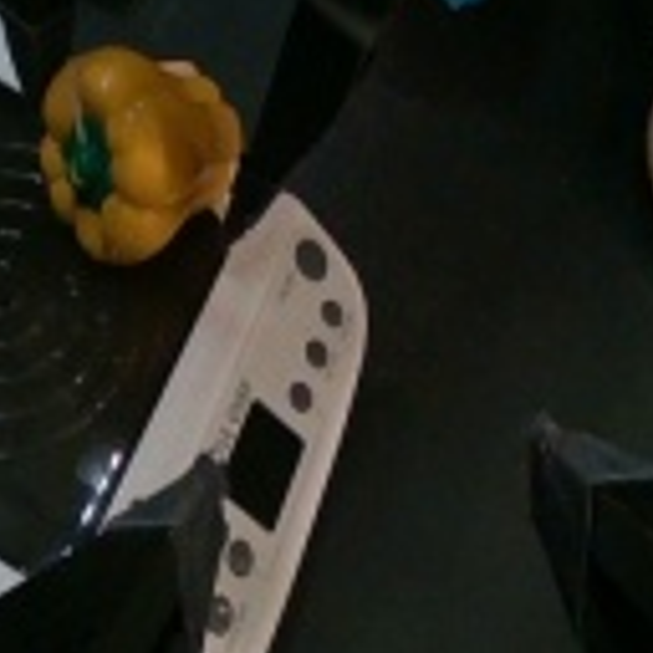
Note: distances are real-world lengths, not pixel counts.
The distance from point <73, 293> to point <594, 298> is 0.238 metres.
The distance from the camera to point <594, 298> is 0.380 metres.
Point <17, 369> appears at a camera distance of 0.258 metres.
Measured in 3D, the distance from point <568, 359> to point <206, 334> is 0.173 metres.
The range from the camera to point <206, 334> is 0.275 metres.
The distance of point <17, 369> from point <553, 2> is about 0.356 metres.
